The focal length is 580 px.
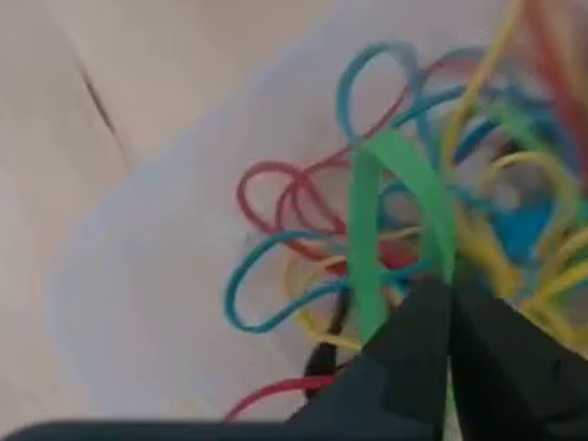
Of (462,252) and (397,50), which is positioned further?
(397,50)

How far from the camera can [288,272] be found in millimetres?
202

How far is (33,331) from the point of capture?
227 mm

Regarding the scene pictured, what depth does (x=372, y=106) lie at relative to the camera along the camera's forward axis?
19.6 centimetres

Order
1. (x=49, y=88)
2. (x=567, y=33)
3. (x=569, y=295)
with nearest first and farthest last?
(x=569, y=295)
(x=567, y=33)
(x=49, y=88)

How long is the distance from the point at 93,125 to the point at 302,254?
3.54 inches

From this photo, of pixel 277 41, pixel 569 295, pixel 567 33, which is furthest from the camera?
pixel 277 41

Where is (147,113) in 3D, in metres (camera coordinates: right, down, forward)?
(-0.051, -0.038, 0.217)

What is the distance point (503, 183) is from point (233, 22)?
0.110 meters

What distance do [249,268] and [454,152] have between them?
0.266 feet

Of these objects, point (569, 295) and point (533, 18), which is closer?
point (569, 295)

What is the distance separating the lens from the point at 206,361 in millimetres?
211

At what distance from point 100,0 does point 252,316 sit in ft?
0.415

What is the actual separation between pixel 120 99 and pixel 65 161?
0.100ft

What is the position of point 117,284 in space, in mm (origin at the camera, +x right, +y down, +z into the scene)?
(-62, 23, 219)

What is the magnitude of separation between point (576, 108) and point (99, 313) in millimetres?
177

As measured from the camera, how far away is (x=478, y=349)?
0.257 ft

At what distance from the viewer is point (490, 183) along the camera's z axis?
0.165 metres

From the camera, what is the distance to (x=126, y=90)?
0.719 feet

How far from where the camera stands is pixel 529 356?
0.070 meters

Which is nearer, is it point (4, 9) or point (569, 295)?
point (569, 295)

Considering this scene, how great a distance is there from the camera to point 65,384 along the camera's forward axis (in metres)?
0.224

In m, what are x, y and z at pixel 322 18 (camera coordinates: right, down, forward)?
(0.010, -0.070, 0.201)
